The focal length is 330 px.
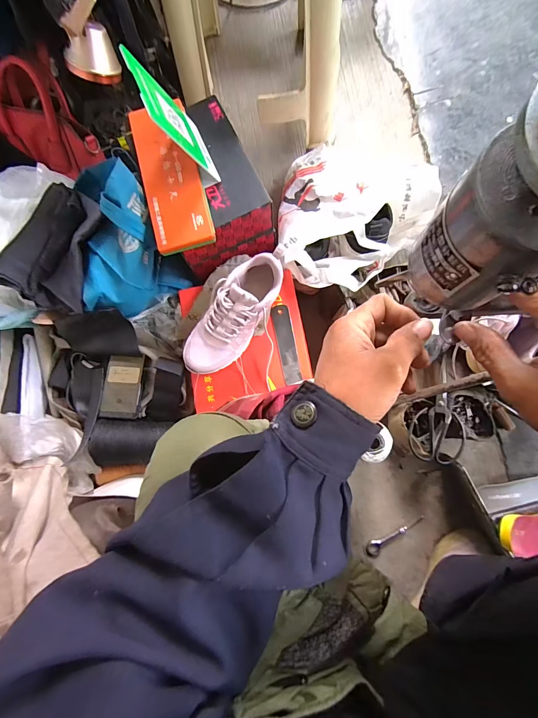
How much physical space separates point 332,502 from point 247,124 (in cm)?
80.1

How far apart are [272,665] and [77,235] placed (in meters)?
0.556

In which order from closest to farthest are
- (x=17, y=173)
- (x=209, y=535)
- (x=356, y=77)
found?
(x=209, y=535), (x=17, y=173), (x=356, y=77)

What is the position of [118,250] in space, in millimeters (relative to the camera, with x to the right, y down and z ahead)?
(-232, -168, 503)

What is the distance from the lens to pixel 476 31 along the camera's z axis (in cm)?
71.0

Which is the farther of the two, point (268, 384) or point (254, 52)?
point (254, 52)

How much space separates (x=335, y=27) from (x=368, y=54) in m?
0.245

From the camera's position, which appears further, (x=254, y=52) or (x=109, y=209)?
(x=254, y=52)

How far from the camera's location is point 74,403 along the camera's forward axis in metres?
0.580

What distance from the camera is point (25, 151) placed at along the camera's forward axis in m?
0.607

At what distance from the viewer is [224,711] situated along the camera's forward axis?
212 millimetres

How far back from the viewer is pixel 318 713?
0.252 meters

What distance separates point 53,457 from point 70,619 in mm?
412

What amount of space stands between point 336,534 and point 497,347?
177mm

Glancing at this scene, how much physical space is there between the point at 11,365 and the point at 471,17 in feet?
3.866

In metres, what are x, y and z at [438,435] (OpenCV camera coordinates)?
(0.305, 0.137, 0.587)

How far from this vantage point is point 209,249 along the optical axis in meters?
0.548

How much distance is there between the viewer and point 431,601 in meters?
0.506

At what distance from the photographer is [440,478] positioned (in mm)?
644

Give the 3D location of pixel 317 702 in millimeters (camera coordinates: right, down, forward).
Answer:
(39, 275, 261)

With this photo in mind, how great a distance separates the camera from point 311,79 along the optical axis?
0.588 metres

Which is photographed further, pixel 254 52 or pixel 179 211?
pixel 254 52

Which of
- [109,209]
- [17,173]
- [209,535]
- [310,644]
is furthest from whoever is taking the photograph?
[17,173]
